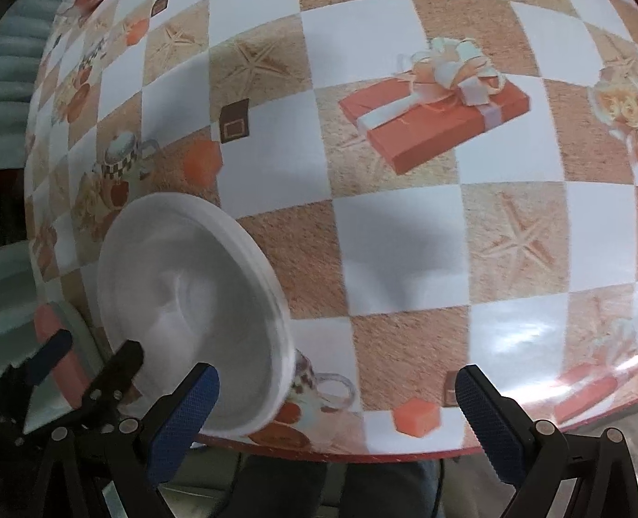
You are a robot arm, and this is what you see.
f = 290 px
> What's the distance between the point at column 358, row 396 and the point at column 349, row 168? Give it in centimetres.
approximately 13.1 cm
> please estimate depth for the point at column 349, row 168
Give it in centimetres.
approximately 13.8 cm
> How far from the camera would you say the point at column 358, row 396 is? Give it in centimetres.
approximately 15.8 cm
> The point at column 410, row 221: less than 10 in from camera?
yes
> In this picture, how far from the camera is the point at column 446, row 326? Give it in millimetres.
approximately 138 mm
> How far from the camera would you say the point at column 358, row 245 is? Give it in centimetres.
approximately 14.4 cm
